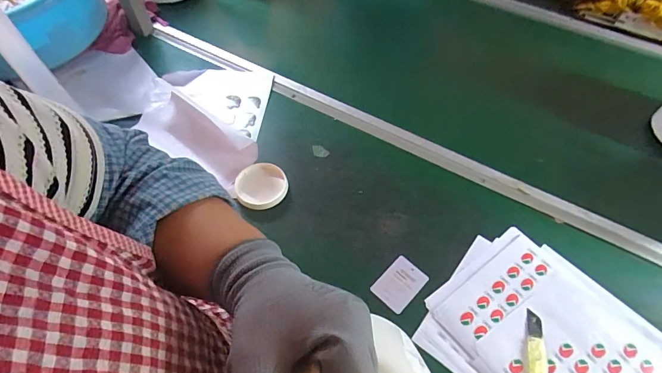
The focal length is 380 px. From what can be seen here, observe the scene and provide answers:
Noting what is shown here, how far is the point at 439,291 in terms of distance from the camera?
507 millimetres

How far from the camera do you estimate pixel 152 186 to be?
0.296 m

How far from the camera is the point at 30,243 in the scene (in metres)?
0.178

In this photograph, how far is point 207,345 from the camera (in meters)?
0.257

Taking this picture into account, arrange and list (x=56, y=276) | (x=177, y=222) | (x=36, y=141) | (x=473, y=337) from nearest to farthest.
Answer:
1. (x=56, y=276)
2. (x=36, y=141)
3. (x=177, y=222)
4. (x=473, y=337)

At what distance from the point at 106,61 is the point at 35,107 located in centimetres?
56.6

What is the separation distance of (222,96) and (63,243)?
53.8 cm

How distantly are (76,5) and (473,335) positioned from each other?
0.872 meters

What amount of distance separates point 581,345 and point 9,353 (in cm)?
55.2

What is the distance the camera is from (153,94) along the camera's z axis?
2.241ft

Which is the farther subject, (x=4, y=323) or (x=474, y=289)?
(x=474, y=289)

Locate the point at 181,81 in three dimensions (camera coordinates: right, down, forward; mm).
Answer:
(-274, -193, 694)

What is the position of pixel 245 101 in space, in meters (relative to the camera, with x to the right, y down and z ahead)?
(-0.156, -0.155, 0.688)

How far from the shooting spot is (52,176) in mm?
243

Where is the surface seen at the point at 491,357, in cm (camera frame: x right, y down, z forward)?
(19.5, 20.7, 45.8)

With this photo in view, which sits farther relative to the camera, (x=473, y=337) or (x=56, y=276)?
(x=473, y=337)

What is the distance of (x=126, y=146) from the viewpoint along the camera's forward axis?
312 mm

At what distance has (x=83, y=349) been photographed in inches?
6.89

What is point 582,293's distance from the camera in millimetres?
502

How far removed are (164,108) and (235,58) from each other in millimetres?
162

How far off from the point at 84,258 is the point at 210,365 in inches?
4.25

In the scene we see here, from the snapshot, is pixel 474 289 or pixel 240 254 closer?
pixel 240 254

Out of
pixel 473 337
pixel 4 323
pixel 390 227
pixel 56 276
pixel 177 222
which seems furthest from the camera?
pixel 390 227
